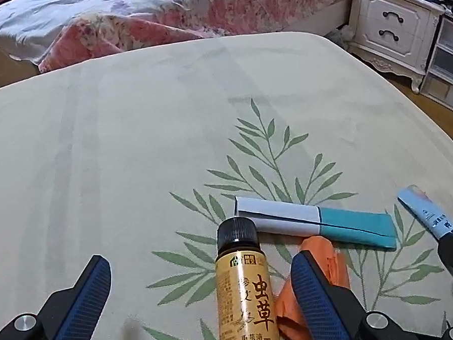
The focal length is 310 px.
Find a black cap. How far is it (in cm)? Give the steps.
Location: (238, 232)
Edge pixels: (217, 237), (256, 230)
Size in pixels = sqrt((256 - 217)**2 + (237 - 230)**2) = 40 px
True size ~ 1.8 cm
Depth = focal length * true size / size in pixels = 310 * 1.8 / 40 = 13.9 cm
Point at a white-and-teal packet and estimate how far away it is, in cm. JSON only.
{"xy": [317, 223], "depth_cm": 15.1}
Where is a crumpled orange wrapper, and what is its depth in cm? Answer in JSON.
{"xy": [327, 254], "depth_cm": 13.6}
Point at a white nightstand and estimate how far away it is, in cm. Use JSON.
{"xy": [392, 19], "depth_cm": 129.9}
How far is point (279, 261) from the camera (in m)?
0.149
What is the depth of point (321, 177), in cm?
18.6
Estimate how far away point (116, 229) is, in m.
0.165
